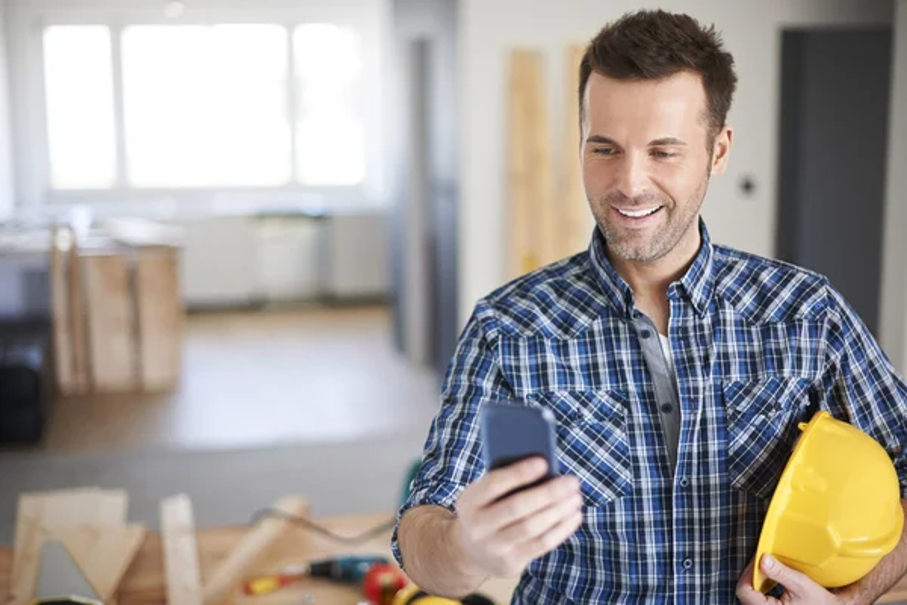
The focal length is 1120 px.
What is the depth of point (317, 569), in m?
2.277
